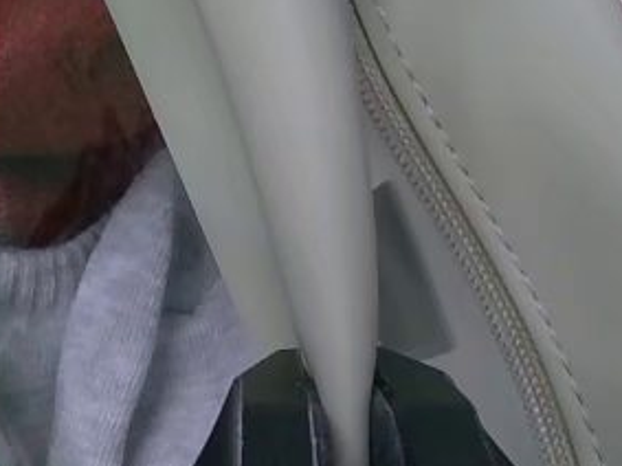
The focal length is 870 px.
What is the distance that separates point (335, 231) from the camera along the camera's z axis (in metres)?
0.079

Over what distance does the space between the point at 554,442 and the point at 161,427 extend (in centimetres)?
6.0

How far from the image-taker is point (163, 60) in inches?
3.90

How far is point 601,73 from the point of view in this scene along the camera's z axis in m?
0.098

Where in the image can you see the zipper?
(478, 282)

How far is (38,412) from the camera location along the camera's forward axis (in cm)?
13.4

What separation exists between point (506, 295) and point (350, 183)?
1.27 inches

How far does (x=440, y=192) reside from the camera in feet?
0.343

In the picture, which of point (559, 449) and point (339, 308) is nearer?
point (339, 308)

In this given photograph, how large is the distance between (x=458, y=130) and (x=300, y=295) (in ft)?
0.110

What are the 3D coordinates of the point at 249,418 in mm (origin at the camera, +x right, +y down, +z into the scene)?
(-5, 16, 73)

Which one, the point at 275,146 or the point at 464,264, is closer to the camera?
the point at 275,146

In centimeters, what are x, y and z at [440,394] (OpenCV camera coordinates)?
(1.1, 1.4, 7.6)

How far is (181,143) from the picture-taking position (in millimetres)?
99

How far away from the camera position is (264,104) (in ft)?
0.268

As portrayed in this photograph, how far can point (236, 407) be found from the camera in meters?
0.074
